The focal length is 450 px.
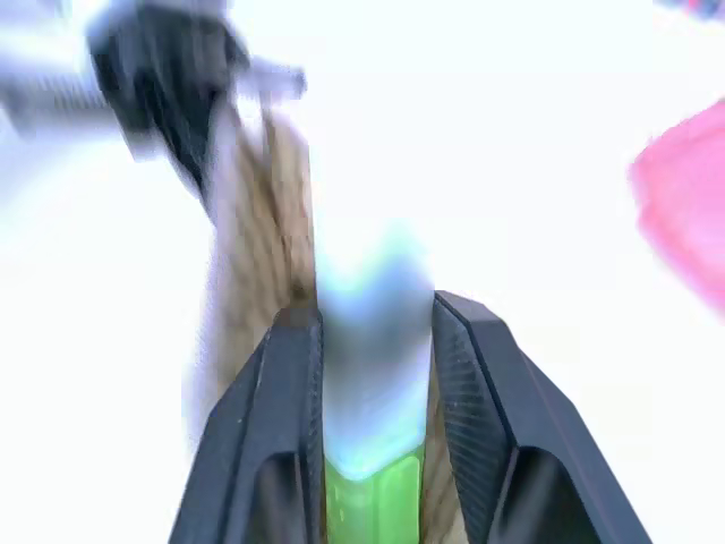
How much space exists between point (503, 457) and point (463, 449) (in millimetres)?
15

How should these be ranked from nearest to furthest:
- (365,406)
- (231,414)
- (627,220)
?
1. (231,414)
2. (365,406)
3. (627,220)

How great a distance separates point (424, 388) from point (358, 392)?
0.055ft

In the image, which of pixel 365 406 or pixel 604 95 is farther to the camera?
pixel 604 95

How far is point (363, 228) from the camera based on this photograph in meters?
0.09

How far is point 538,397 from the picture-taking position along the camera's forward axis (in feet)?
0.21

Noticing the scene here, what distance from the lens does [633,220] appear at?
12.89 inches

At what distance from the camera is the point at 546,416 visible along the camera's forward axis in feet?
0.20

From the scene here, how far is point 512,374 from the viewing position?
6.6 cm

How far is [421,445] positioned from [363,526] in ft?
0.07

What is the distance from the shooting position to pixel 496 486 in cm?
6.4

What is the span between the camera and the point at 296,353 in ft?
0.23

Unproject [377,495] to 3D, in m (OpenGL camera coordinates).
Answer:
(0.005, -0.051, -0.101)

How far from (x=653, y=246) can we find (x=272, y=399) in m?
0.34

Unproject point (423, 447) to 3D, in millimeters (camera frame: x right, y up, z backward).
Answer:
(16, -42, -106)

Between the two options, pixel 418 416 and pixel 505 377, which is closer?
pixel 505 377

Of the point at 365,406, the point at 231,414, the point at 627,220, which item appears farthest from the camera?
the point at 627,220

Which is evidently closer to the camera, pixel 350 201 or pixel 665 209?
pixel 350 201

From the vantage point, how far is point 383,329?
91 millimetres

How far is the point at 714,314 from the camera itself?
0.988 feet

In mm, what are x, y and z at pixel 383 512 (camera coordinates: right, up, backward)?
(6, -55, -102)

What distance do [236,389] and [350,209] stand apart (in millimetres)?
47

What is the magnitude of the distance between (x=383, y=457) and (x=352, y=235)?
0.05m
